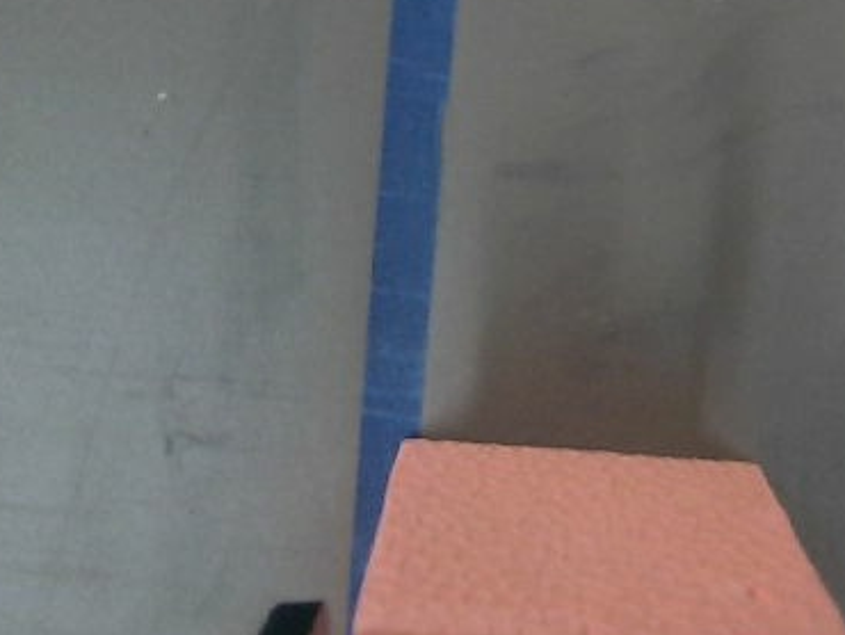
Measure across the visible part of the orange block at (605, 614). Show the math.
Actual size ≈ 5.8 cm
Opposite edges: (357, 614), (839, 614)
Apparent size = 839 - 357 = 482 px
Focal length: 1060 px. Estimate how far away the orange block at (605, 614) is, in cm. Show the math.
Distance = focal length * actual size / apparent size = 1060 * 5.8 / 482 = 12.8 cm
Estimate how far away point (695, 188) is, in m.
0.17
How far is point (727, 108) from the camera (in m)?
0.17
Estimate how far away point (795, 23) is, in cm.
16.7
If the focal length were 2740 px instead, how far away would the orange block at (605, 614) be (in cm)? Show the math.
Distance = focal length * actual size / apparent size = 2740 * 5.8 / 482 = 33.0 cm
